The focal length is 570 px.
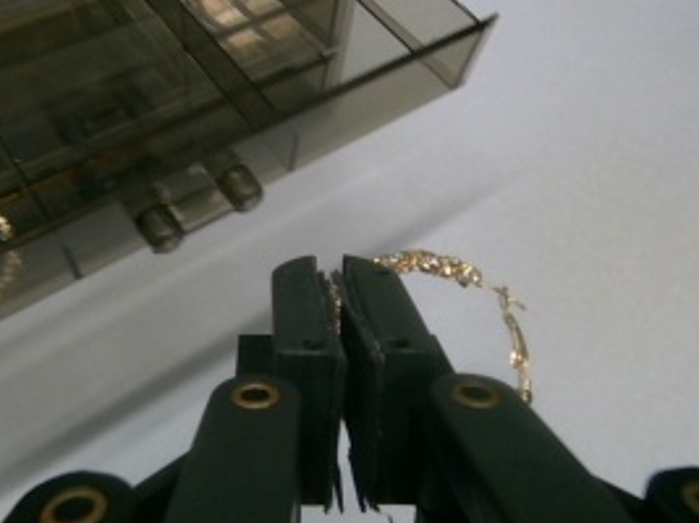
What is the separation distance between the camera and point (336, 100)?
162 millimetres

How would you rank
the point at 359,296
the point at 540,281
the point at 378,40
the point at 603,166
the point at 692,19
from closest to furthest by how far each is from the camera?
the point at 359,296 < the point at 378,40 < the point at 540,281 < the point at 603,166 < the point at 692,19

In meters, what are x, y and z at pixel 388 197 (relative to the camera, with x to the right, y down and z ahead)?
(0.017, -0.030, 0.269)

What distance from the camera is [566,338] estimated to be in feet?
0.811

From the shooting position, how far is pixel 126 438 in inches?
7.57

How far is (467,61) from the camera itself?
200 millimetres

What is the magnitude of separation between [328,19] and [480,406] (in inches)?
8.05

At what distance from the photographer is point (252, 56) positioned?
230mm

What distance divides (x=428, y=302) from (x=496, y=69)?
0.157 meters

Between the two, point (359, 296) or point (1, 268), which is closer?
point (359, 296)

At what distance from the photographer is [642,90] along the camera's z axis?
0.340 meters

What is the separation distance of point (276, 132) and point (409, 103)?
0.195 ft

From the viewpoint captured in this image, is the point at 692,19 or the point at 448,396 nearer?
the point at 448,396

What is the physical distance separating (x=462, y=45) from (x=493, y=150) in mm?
116

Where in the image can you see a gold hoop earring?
(475, 304)

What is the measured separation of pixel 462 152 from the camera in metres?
0.292

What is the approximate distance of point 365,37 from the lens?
9.08 inches

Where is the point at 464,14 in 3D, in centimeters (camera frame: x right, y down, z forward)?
(3.6, -7.9, 18.9)
